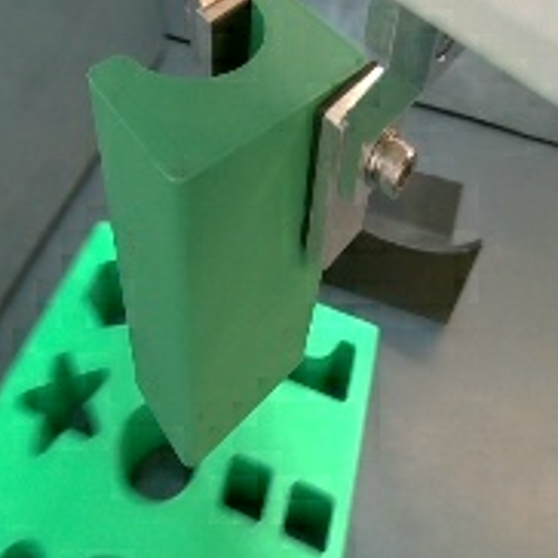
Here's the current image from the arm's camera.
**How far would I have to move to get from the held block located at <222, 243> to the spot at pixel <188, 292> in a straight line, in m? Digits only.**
0.013

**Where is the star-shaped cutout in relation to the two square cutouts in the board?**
The star-shaped cutout is to the left of the two square cutouts, with the round hole between them.

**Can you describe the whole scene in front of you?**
A green block with a curved notch is held close to the camera between metal gripper fingers. Below it is a bright green board with cutouts of different shapes, including a star, a circle and squares. The board rests on a plain grey surface.

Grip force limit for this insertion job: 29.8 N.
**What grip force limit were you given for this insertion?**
29.8 N

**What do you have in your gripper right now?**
A green block

